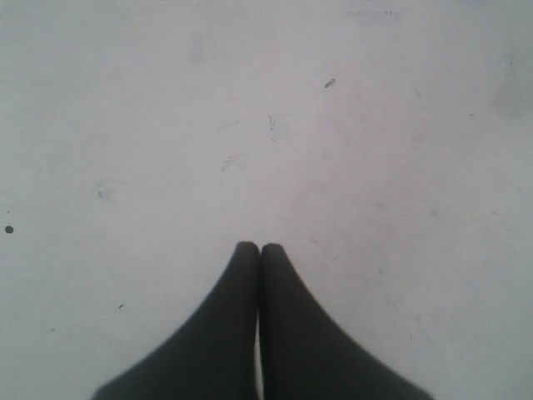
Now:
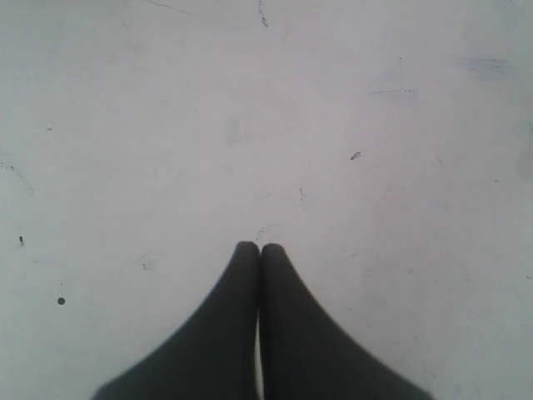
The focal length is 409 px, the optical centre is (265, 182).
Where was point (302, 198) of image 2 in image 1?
[273, 128]
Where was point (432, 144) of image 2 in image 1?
[411, 74]
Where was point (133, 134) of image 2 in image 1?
[85, 49]
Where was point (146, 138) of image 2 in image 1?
[100, 54]
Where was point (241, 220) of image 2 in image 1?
[207, 149]
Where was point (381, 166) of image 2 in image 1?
[356, 95]
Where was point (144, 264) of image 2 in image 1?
[101, 193]
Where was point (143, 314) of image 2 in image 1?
[102, 245]
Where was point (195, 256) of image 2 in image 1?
[157, 186]
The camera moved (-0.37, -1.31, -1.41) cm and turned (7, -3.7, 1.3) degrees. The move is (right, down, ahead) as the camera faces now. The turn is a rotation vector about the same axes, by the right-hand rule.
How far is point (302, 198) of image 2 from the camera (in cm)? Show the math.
Match in image 1: (273, 128)
Lens distortion: small
With the camera's turn undone = (273, 128) rotated by (-7, 3.7, -1.3) degrees = (299, 178)
Disparity in y = 178 - 198 = -20 px
Pixels from centre = 178 - 182 = -4 px
Depth = (focal length * move down - pixels from centre * move ahead) / disparity = (409 * (-1.31) - (-4) * (-1.41)) / (-20) = (-535.79 - 5.64) / (-20) = -541.43 / (-20) = 27.1 cm
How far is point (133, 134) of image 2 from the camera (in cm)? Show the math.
Match in image 1: (85, 49)
Lens distortion: small
With the camera's turn undone = (85, 49) rotated by (-7, 3.7, -1.3) degrees = (118, 109)
Disparity in y = 109 - 134 = -25 px
Pixels from centre = 109 - 182 = -73 px
Depth = (focal length * move down - pixels from centre * move ahead) / disparity = (409 * (-1.31) - (-73) * (-1.41)) / (-25) = (-535.79 - 102.93) / (-25) = -638.72 / (-25) = 25.5 cm
